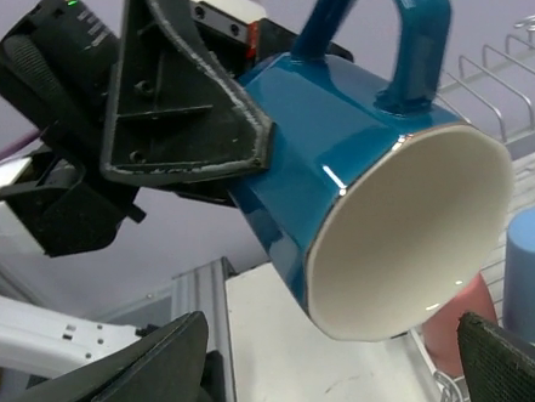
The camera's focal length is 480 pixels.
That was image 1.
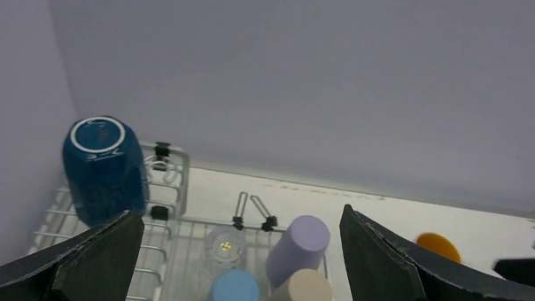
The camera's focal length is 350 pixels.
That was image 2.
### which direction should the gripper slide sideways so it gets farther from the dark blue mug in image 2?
right

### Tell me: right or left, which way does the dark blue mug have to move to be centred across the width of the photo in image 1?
left

